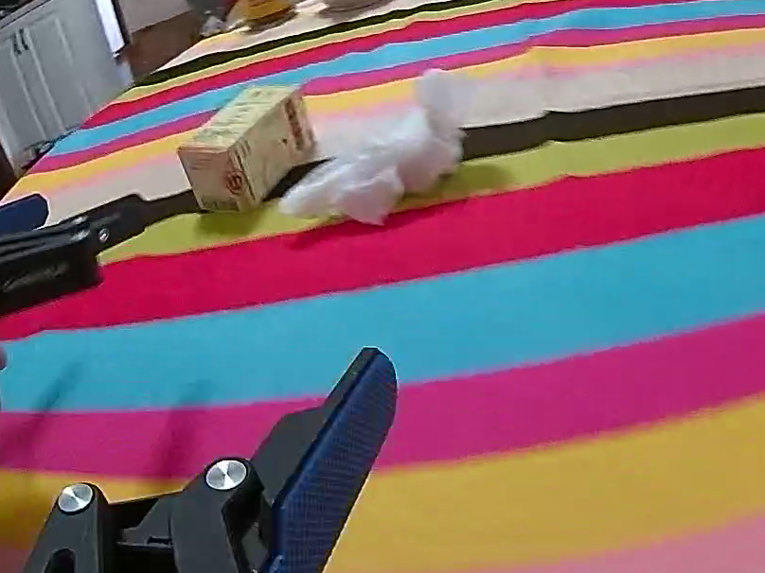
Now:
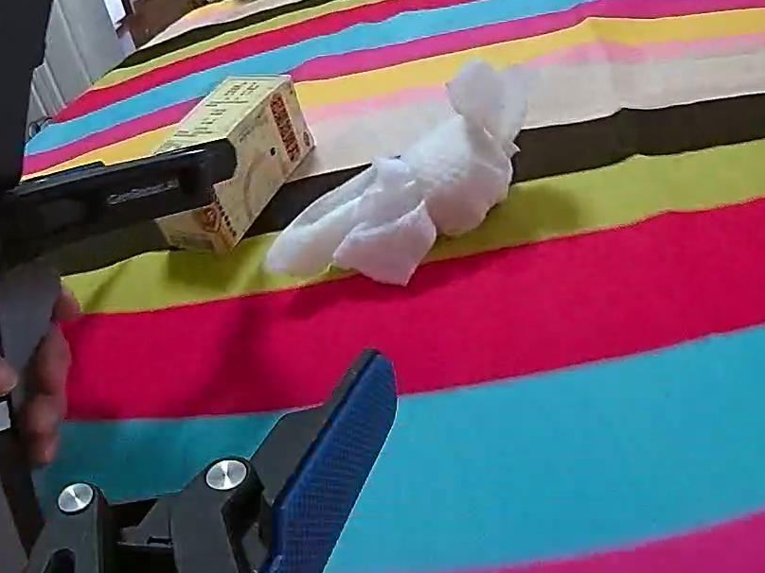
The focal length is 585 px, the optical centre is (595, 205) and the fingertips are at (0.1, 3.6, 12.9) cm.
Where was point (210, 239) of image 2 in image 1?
[236, 201]
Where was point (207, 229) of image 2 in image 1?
[234, 192]
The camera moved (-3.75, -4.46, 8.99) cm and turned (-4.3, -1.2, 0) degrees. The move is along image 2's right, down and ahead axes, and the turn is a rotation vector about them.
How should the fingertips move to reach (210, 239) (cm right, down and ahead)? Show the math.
In image 1: (236, 201)
Lens distortion: too large to triangulate
Estimated depth ≈ 24.4 cm
Right of the camera ≈ -19.1 cm
Down from the camera ≈ 1.7 cm
From the fingertips = (right, down, depth) − fingertips = (-19.1, 1.7, 24.4) − (0.1, 3.6, 12.9) = (-19.2, -1.9, 11.5) cm
Between the fingers? no
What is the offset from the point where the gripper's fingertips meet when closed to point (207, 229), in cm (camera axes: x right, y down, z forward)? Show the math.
In image 1: (234, 192)
Lens distortion: too large to triangulate
Estimated depth ≈ 24.0 cm
Right of the camera ≈ -18.9 cm
Down from the camera ≈ 1.1 cm
From the fingertips = (right, down, depth) − fingertips = (-18.9, 1.1, 24.0) − (0.1, 3.6, 12.9) = (-19.0, -2.5, 11.1) cm
Between the fingers? no
